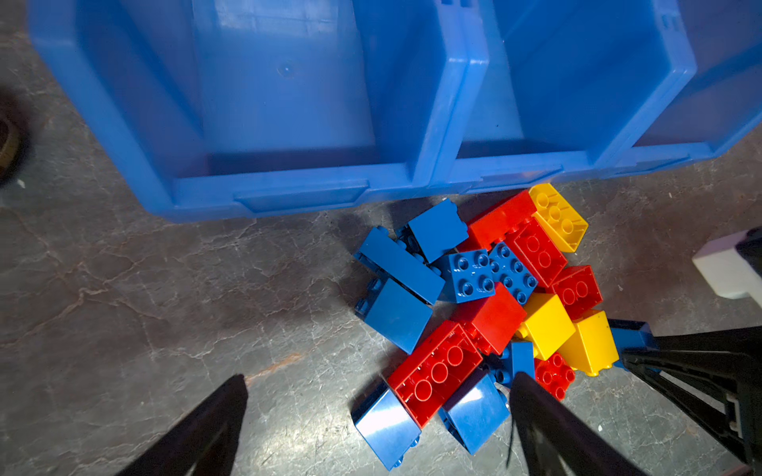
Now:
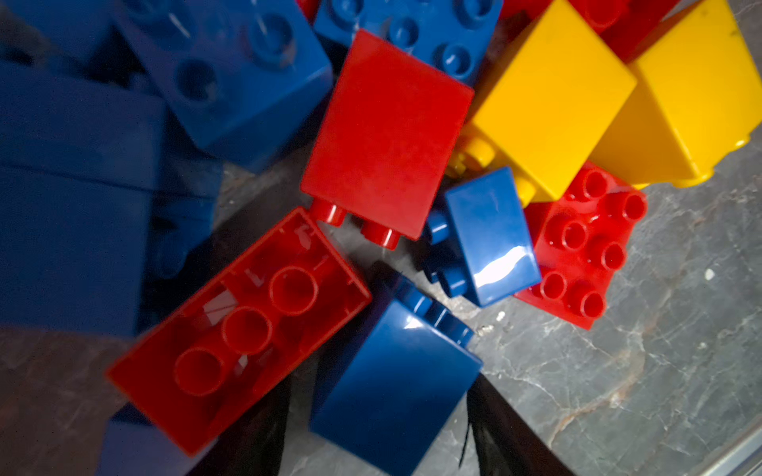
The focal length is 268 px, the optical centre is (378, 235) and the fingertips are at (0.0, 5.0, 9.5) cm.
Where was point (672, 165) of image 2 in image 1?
[584, 364]
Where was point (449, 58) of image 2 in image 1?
[519, 295]
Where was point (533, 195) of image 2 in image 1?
[536, 355]
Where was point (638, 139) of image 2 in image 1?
[574, 350]
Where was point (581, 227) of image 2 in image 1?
[550, 375]
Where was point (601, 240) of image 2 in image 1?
[556, 384]
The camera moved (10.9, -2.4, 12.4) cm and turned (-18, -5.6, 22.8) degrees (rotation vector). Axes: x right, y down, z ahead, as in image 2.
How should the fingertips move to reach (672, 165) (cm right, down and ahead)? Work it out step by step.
In image 1: (584, 364)
Lens distortion: small
With the camera's turn undone = (584, 364) rotated by (18, 5.6, -22.8) degrees = (636, 185)
Parallax in x = 636 - 672 = -36 px
Pixels from centre = 636 - 378 = 258 px
Depth = (focal length * move right - pixels from centre * move ahead) / parallax = (268 * 10.9 - 258 * 12.4) / (-36) = (2921.2 - 3199.2) / (-36) = -278 / (-36) = 7.7 cm
Right of the camera = (x - centre x) * depth / focal length = (672 - 378) * 7.7 / 268 = 8.4 cm
Down from the camera = (y - centre y) * depth / focal length = (165 - 235) * 7.7 / 268 = -2.0 cm
From the fingertips = (right, down, depth) - fingertips = (8.4, -2.0, 7.7) - (0.0, 5.0, 9.5) = (8.4, -7.0, -1.8) cm
Between the fingers? no
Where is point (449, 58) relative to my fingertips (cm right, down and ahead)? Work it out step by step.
In image 1: (519, 295)
Lens distortion: small
With the camera's turn undone = (519, 295) rotated by (18, 5.6, -22.8) degrees = (552, 144)
Parallax in x = 552 - 449 = 103 px
Pixels from centre = 552 - 378 = 174 px
Depth = (focal length * move right - pixels from centre * move ahead) / parallax = (268 * 10.9 - 174 * 12.4) / 103 = (2921.2 - 2157.6) / 103 = 763.6 / 103 = 7.4 cm
Right of the camera: about 2.0 cm
Down from the camera: about -4.6 cm
From the fingertips = (right, down, depth) - fingertips = (2.0, -4.6, 7.4) - (0.0, 5.0, 9.5) = (2.0, -9.6, -2.1) cm
Between the fingers? no
